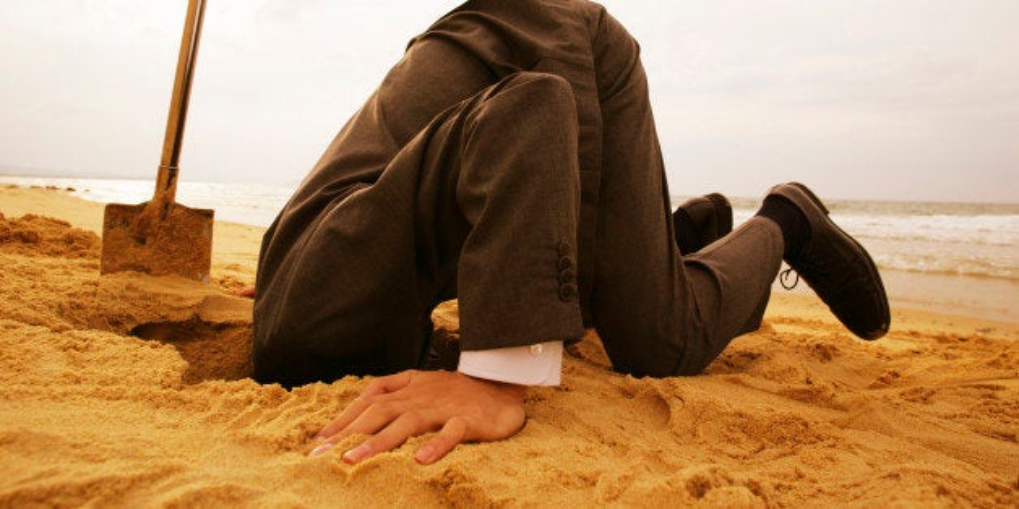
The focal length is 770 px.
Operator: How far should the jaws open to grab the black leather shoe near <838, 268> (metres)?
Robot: 0.103 m
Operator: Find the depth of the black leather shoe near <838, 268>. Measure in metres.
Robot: The camera is 1.183 m from the black leather shoe near <838, 268>.
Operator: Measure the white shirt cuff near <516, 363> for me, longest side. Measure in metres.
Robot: Probably 0.098 m.
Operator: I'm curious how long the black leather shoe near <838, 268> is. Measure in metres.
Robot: I make the black leather shoe near <838, 268> about 0.279 m.
